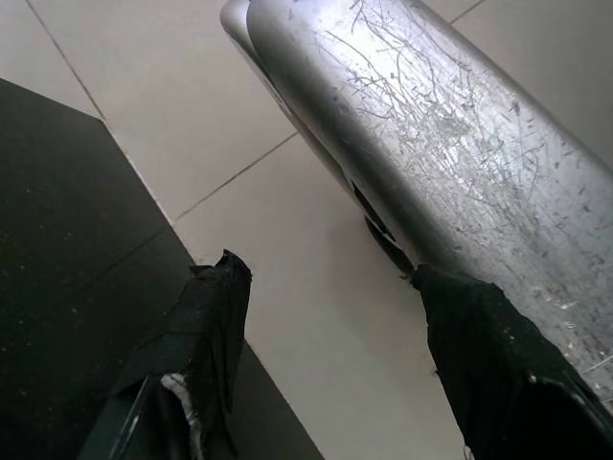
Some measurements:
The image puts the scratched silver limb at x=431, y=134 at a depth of 12 cm.
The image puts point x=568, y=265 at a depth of 11 cm.
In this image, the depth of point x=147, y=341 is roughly 7 cm.
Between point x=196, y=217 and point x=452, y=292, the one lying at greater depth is point x=196, y=217.
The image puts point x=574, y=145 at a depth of 11 cm.
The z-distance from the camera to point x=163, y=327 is 7 cm.
